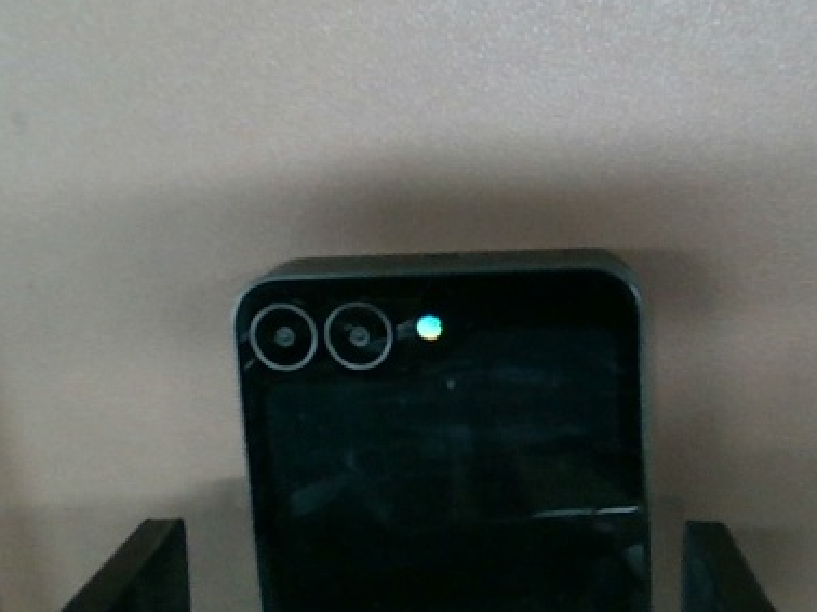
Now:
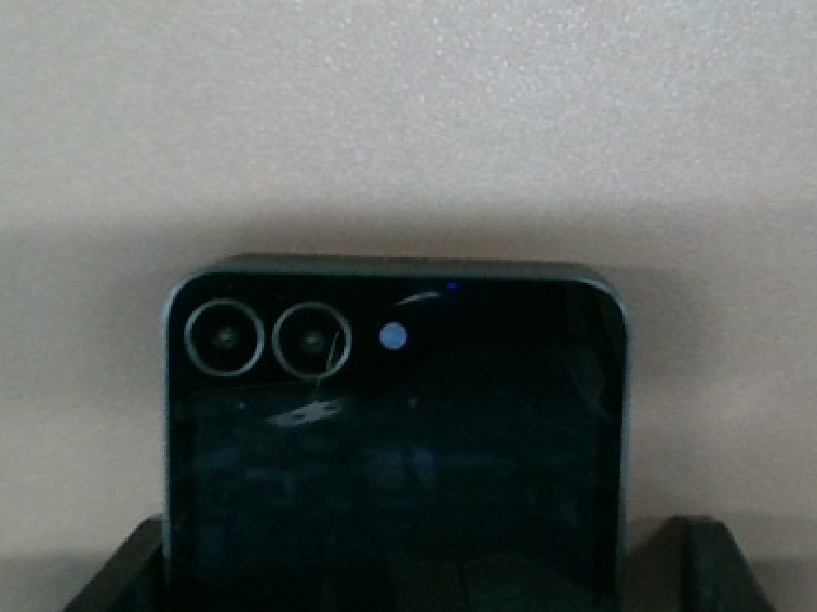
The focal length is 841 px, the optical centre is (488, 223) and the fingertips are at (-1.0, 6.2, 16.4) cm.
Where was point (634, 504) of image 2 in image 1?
[657, 459]
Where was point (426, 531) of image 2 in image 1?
[468, 491]
